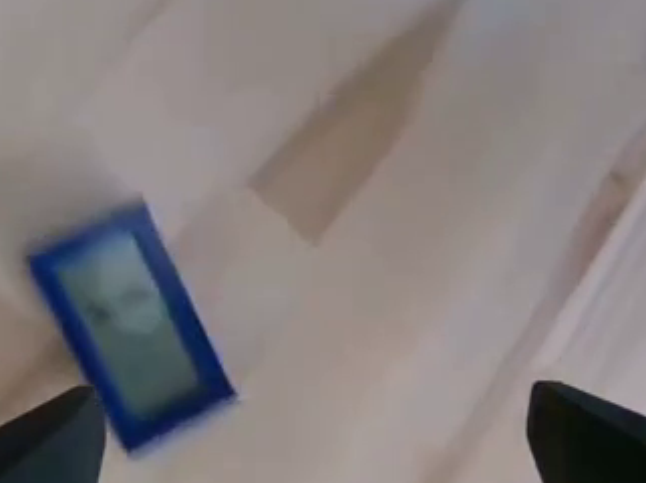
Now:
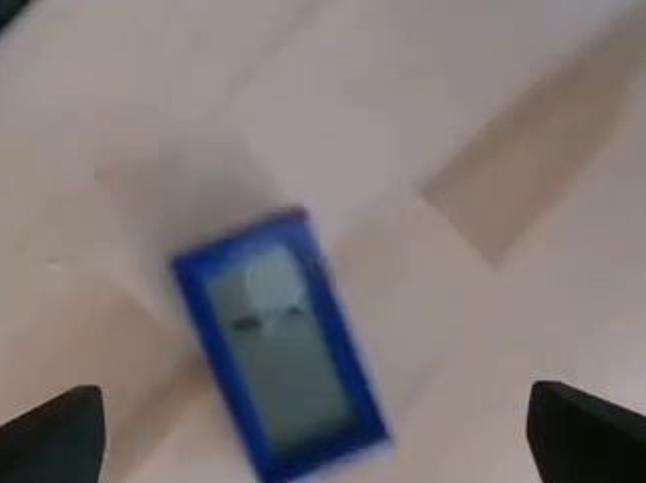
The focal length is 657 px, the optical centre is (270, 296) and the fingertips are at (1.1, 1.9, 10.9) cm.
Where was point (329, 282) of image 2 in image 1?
[173, 268]
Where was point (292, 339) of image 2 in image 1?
[145, 321]
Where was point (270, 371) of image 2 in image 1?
[127, 350]
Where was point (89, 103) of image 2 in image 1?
out of view
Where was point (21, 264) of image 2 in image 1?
out of view
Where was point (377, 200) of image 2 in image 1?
[209, 194]
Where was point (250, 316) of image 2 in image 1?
[105, 304]
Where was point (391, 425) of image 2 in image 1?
[235, 386]
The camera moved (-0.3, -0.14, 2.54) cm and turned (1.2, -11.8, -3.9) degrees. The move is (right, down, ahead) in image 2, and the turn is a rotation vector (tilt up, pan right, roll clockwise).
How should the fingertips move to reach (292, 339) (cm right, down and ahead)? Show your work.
Match in image 1: (145, 321)
Lens distortion: small, but the shift is too small to rely on once the turn is undone
Depth: about 15.6 cm
Right of the camera = (x - centre x) * depth / focal length = (292 - 270) * 15.6 / 657 = 0.5 cm
Down from the camera = (y - centre y) * depth / focal length = (339 - 296) * 15.6 / 657 = 1.0 cm
Offset = (right, down, depth) - fingertips = (0.5, 1.0, 15.6) - (1.1, 1.9, 10.9) = (-0.6, -0.9, 4.7) cm
Would the fingertips close on that exact spot? no
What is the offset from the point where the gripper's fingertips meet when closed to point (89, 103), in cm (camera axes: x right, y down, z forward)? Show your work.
Match in image 1: out of view, so can't triangulate
Depth: about 15.9 cm
Right of the camera = (x - centre x) * depth / focal length = (89 - 270) * 15.9 / 657 = -4.4 cm
Down from the camera = (y - centre y) * depth / focal length = (103 - 296) * 15.9 / 657 = -4.7 cm
Offset = (right, down, depth) - fingertips = (-4.4, -4.7, 15.9) - (1.1, 1.9, 10.9) = (-5.5, -6.6, 5.0) cm
Would the fingertips close on that exact spot? no
